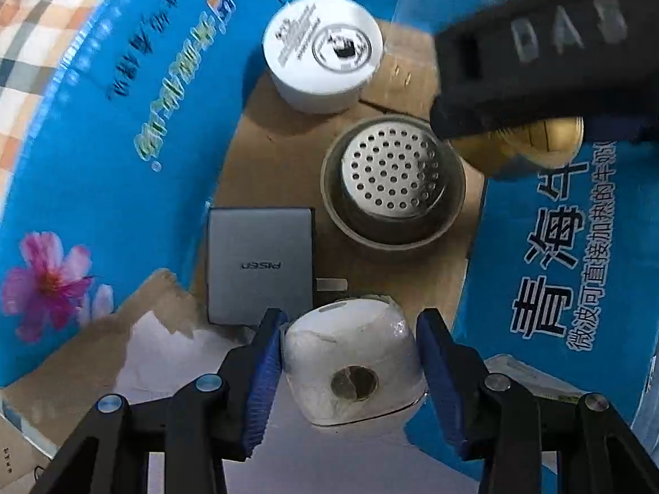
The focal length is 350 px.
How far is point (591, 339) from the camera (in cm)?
12.5
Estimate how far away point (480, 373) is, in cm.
7.8
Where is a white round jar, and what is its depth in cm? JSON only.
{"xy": [323, 52], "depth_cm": 17.7}
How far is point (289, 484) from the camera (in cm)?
15.8
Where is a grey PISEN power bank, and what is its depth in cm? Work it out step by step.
Pixel: (260, 265)
Opposite edges: (206, 267), (313, 267)
Apparent size = 313 - 206 = 107 px
Actual size ≈ 5.3 cm
Depth = focal length · actual size / apparent size = 350 · 5.3 / 107 = 17.3 cm
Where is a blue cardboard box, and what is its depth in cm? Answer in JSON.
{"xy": [161, 112], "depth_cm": 14.7}
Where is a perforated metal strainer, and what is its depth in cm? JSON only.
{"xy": [390, 185], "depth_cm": 15.3}
